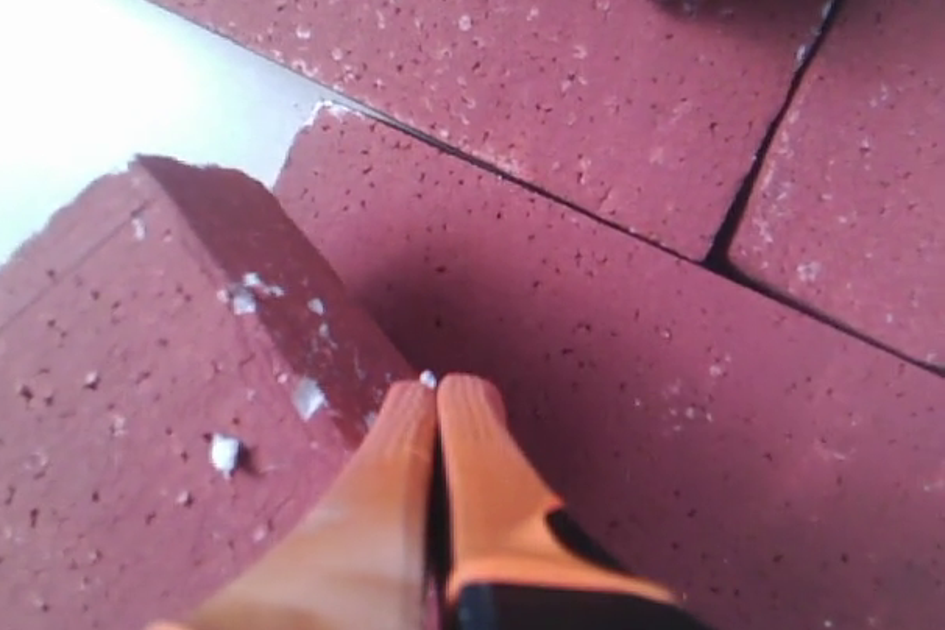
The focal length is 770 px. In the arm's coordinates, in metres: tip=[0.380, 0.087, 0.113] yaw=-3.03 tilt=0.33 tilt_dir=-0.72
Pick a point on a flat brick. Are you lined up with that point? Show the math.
Flat brick: at (647, 407)
Spot straight below the gripper: (508, 322)
Error right in the image ≈ 0.036 m
Error up in the image ≈ -0.020 m
Image right, in the arm's axes = (cos(yaw), sin(yaw)) = (cos(-3.03), sin(-3.03)) = (-0.994, -0.111)
Image up, in the arm's axes = (-sin(yaw), cos(yaw)) = (0.111, -0.994)
Move = error right · image right + error up · image up = 0.036 · (-0.994, -0.111) + (-0.020) · (0.111, -0.994) = (-0.038, 0.016) m
New position = tip + move = (0.380, 0.087) + (-0.038, 0.016) = (0.342, 0.103) m
Length of the move = √((-0.038)² + 0.016²) = 0.041 m
Lined up (within 0.02 m)? 0.041 ≥ 0.02, so no
